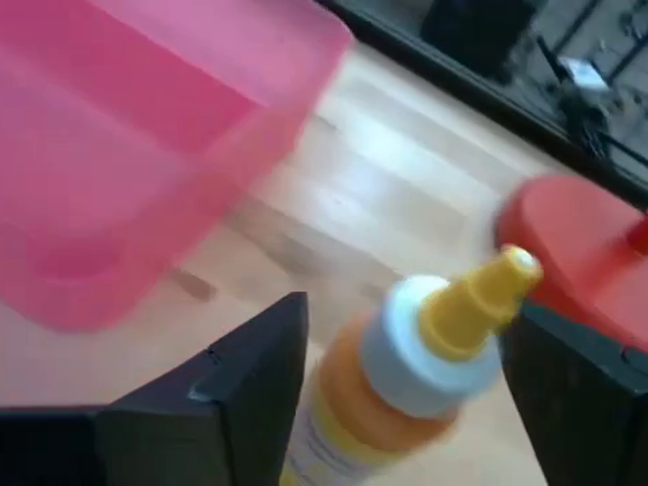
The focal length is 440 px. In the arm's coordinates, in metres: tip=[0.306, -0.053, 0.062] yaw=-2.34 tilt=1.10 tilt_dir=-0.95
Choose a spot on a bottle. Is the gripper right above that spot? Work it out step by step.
Bottle: pixel (398, 365)
Spot straight below the gripper: (411, 318)
Error right in the image ~ -0.008 m
Error up in the image ~ -0.019 m
Image right, in the arm's axes = (cos(yaw), sin(yaw)) = (cos(-2.34), sin(-2.34)) = (-0.696, -0.718)
Image up, in the arm's axes = (-sin(yaw), cos(yaw)) = (0.718, -0.696)
Move = error right * image right + error up * image up = -0.008 * (-0.696, -0.718) + (-0.019) * (0.718, -0.696) = (-0.008, 0.019) m
Goal = tip + move = (0.306, -0.053) + (-0.008, 0.019) = (0.298, -0.034) m
Length of the move = sqrt((-0.008)**2 + 0.019**2) = 0.021 m
Lined up (within 0.02 m)? 0.021 >= 0.02, so no
